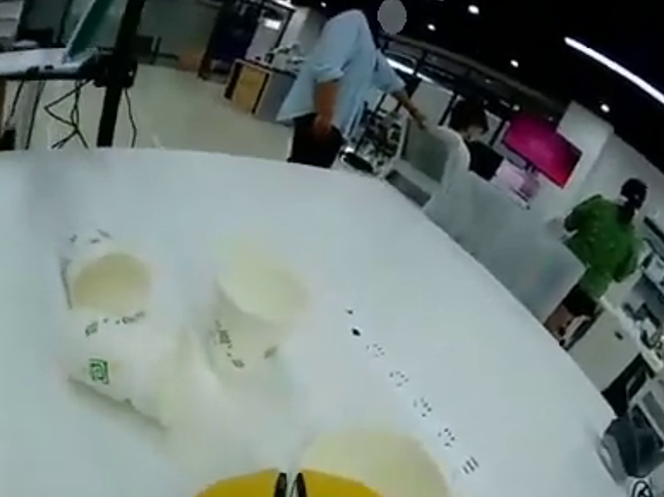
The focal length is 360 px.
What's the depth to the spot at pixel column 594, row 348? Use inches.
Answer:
74.8 inches
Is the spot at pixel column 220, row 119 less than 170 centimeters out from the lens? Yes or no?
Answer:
no
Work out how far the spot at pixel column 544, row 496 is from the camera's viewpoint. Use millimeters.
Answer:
313 millimeters
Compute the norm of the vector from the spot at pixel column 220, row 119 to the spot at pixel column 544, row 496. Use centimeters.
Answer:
458.5 centimeters
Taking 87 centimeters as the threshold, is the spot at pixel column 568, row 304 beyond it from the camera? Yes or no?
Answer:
yes
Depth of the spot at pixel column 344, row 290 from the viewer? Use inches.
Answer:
19.2 inches
